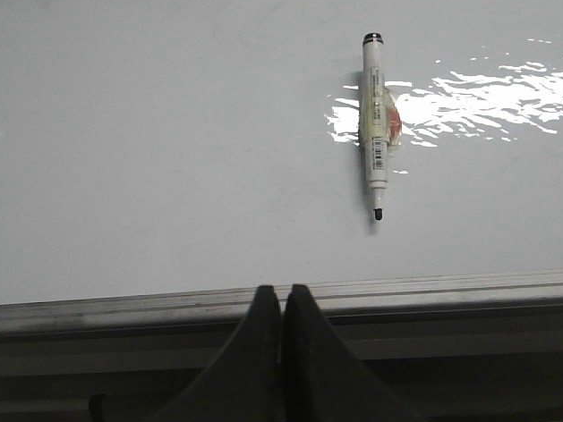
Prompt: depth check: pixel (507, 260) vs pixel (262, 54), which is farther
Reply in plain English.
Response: I think pixel (262, 54).

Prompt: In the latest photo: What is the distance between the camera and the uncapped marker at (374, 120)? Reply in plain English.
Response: Roughly 307 mm.

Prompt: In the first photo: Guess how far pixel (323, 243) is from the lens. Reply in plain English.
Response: Depth: 311 mm.

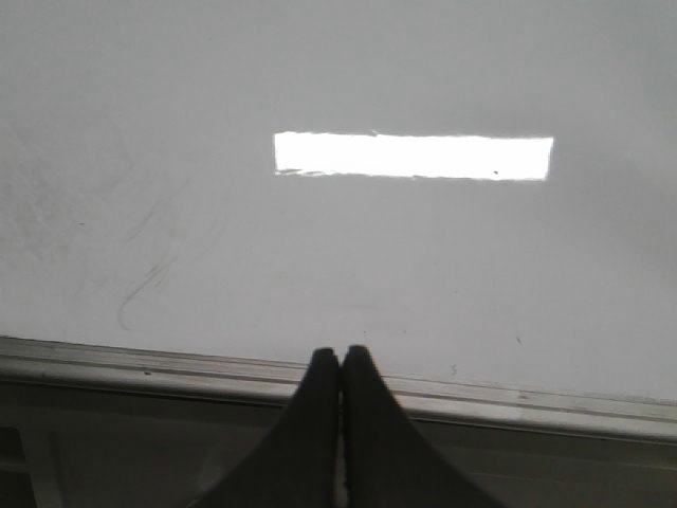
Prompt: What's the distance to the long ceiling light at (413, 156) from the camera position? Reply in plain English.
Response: About 310 mm.

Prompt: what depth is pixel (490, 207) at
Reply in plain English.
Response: The camera is 298 mm from pixel (490, 207).

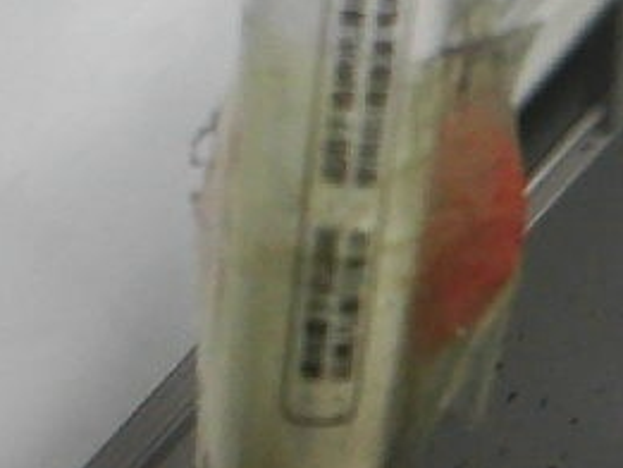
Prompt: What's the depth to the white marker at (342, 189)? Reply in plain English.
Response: Somewhere near 85 mm.

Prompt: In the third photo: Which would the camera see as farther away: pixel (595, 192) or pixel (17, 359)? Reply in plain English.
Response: Pixel (595, 192) is further away.

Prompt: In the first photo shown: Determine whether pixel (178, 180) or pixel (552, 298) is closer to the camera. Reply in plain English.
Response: It looks like pixel (552, 298) is nearer.

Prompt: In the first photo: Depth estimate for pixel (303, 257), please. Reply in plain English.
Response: The camera is 309 mm from pixel (303, 257).

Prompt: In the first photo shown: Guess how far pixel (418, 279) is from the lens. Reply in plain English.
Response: 300 mm.

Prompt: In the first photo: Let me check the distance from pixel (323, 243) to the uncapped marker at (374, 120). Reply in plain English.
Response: My estimate is 94 mm.

